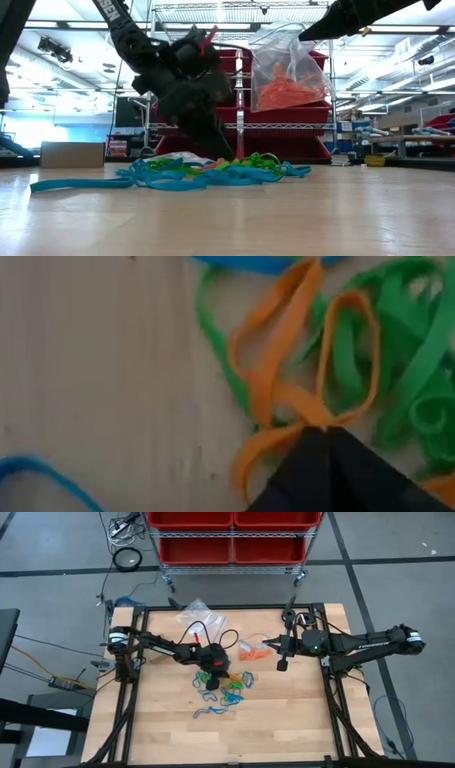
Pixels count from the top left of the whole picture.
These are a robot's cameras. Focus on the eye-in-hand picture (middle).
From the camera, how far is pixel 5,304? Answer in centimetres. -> 14.4 centimetres.
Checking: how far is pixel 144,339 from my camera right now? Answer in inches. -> Close to 5.5 inches.
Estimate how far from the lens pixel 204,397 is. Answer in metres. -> I'd estimate 0.133 metres.
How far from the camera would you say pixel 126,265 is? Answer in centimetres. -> Maybe 15.0 centimetres.
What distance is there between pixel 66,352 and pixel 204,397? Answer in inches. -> I get 1.7 inches.
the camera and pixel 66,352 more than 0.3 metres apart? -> No
